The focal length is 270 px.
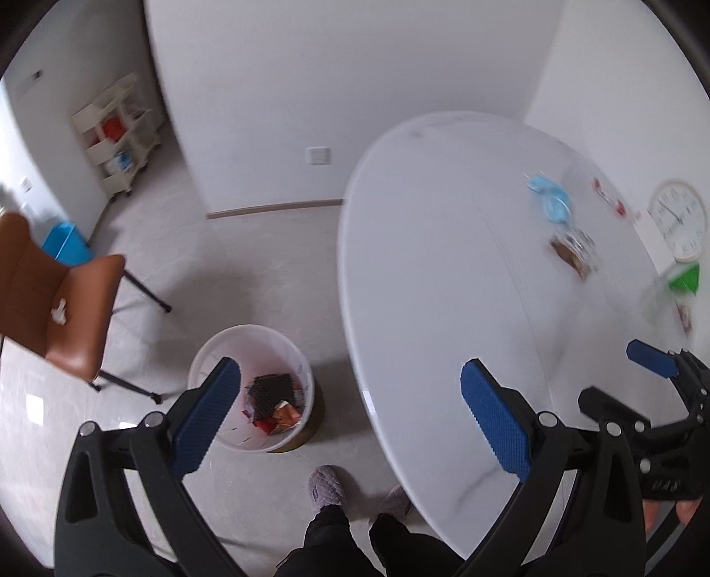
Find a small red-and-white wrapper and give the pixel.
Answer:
(610, 199)

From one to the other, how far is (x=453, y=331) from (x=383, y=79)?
3.425ft

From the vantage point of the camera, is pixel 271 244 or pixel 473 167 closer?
pixel 473 167

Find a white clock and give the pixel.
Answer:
[678, 219]

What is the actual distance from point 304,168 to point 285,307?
677mm

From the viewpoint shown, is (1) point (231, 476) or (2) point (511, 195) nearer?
(2) point (511, 195)

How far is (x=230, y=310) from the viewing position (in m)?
1.122

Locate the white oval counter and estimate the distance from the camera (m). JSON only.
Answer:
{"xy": [435, 275], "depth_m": 0.345}

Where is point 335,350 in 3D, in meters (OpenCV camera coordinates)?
(-0.058, 0.242, 1.066)

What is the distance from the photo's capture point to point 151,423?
6.2 cm

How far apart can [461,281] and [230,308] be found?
1.040 m

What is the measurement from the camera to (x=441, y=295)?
33.0cm

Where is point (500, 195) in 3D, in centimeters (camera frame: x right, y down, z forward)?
(29.1, -18.2, 44.9)

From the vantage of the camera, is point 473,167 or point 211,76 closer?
point 473,167

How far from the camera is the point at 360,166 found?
1.479ft

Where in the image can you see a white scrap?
[60,310]

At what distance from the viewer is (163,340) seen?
1.023 m

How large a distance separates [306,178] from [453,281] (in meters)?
1.153

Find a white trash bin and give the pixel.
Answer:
[252, 389]

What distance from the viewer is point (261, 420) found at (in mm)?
570

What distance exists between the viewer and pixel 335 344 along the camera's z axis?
1078 millimetres

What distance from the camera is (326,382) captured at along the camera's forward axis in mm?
1000
